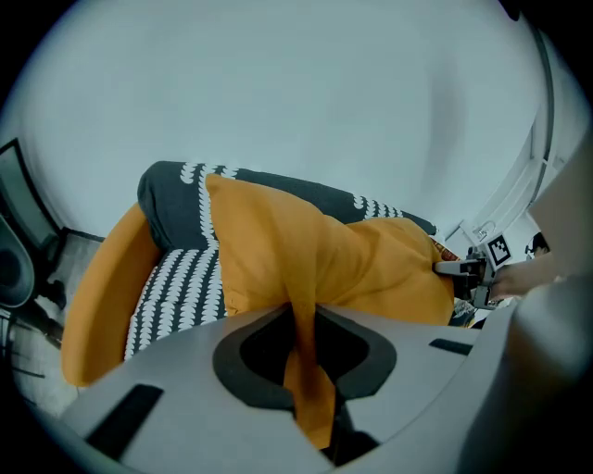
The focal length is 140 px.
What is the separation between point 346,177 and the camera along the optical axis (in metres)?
0.464

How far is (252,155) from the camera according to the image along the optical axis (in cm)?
37.6

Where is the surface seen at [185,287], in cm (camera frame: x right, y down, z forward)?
(-34.1, 15.8, 35.0)

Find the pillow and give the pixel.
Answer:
(315, 260)

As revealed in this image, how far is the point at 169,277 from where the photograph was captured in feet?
1.154

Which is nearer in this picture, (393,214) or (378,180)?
(378,180)

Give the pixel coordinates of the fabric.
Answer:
(306, 371)

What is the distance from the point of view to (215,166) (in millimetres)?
363

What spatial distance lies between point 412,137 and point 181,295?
3.058 ft

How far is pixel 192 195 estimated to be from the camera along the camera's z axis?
357 mm

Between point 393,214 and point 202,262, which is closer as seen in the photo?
point 202,262

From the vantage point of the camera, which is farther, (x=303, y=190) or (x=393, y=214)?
(x=393, y=214)

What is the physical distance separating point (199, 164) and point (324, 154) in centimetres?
39.1

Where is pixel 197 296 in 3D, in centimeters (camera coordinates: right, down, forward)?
(-29.3, 18.0, 34.6)

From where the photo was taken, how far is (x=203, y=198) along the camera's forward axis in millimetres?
370

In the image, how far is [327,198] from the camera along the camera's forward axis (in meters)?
0.459

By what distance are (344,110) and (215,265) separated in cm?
63.7

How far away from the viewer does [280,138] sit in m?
0.354

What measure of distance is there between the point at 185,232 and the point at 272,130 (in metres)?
0.432
